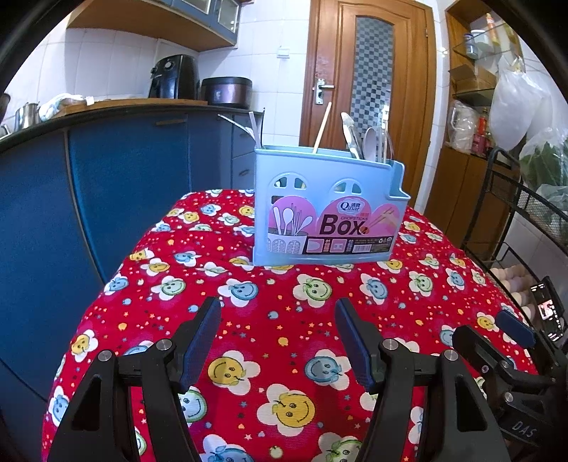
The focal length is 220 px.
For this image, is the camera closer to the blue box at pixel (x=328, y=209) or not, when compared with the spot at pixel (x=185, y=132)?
Yes.
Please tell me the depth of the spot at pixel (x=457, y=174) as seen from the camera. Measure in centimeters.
82.3 centimeters.
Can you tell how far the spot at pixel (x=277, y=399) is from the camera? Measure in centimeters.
12.5 centimeters.
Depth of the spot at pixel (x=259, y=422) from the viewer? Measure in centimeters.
10.8 centimeters.
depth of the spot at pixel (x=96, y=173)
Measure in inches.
13.9 inches.
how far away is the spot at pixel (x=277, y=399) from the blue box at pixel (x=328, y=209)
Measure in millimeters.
177 millimeters.
